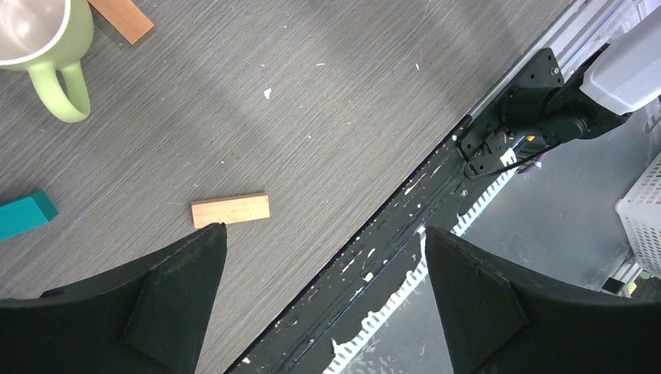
Question: Putting the teal block @ (30, 210) and the rectangular wooden block @ (235, 209) in a lunchbox without changing their sideways order in the image, on which side does the teal block @ (30, 210) end up: left or right?
Answer: Left.

Question: Placing cropped thumbnails of the glossy lime green mug and the rectangular wooden block @ (235, 209) side by side in their original left-to-right order, which would be at the right end, the rectangular wooden block @ (235, 209) or the glossy lime green mug?
Answer: The rectangular wooden block.

Question: Moving your eyes downward from the top of the picture, which do you hit first: the teal block @ (30, 210) or the glossy lime green mug?
Answer: The glossy lime green mug.

Question: If you guide a person sharing the camera's view toward the teal block @ (30, 210) by clock directions, with 12 straight ahead, is it closer to 9 o'clock or 3 o'clock?
Answer: 9 o'clock.

Question: If the picture were flipped upside down, would the glossy lime green mug be above the rectangular wooden block @ (235, 209)?
Answer: No.

